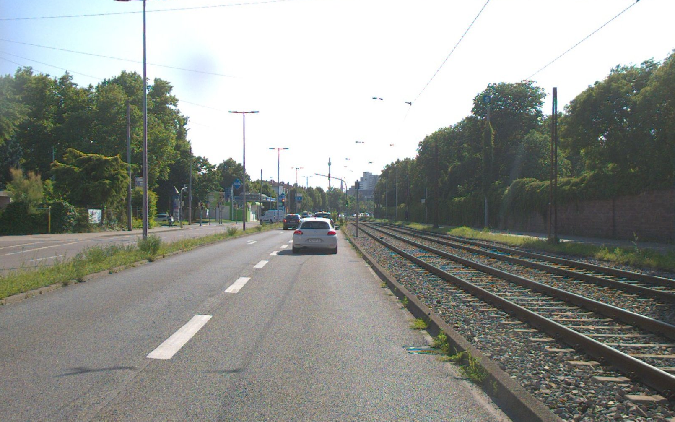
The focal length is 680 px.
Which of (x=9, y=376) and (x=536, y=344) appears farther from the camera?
(x=536, y=344)

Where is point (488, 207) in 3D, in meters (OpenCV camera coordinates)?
(13.31, -0.31, 60.07)

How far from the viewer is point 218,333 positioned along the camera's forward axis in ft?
28.3

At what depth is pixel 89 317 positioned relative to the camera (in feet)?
31.7

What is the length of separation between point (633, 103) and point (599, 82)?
14.5 feet

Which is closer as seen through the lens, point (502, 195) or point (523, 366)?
point (523, 366)

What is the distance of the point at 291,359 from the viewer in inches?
284

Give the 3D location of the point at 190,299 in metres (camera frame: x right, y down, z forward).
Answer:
(-2.63, 1.51, 12.03)

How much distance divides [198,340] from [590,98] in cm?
2932

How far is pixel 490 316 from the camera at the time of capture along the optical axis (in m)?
9.79

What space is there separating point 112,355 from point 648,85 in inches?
1157

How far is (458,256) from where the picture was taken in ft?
80.2

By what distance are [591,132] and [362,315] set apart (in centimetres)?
2592

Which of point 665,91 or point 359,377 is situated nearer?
point 359,377

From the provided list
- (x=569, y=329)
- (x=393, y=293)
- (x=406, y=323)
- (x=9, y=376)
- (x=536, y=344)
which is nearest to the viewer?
(x=9, y=376)

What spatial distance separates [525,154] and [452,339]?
5635 cm

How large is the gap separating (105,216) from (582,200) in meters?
35.9

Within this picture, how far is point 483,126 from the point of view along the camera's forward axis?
69.8 metres

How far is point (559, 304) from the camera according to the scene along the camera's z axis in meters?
11.6

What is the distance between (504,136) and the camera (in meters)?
67.5

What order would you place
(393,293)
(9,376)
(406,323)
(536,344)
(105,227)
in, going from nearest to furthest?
(9,376)
(536,344)
(406,323)
(393,293)
(105,227)

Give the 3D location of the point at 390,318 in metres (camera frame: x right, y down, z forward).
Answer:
(0.80, 1.55, 10.31)

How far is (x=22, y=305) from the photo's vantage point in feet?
36.3
